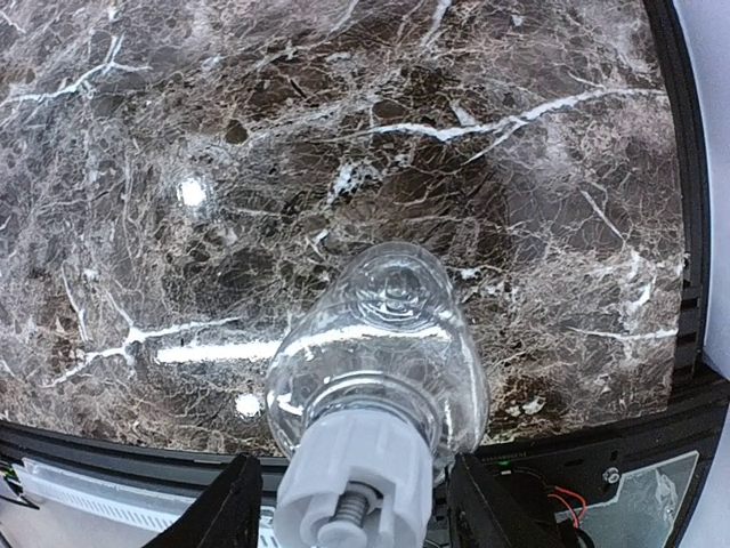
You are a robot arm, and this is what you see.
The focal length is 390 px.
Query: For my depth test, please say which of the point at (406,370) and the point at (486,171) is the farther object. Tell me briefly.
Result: Farther: the point at (486,171)
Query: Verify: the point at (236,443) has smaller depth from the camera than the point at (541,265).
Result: no
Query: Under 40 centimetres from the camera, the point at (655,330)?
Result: yes
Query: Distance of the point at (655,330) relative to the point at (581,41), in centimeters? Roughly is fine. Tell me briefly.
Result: Just about 20 centimetres.
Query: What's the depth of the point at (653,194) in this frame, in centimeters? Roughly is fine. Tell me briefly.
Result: It's about 20 centimetres away.
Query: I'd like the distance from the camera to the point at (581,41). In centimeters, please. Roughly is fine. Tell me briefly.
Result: Looks like 19 centimetres.
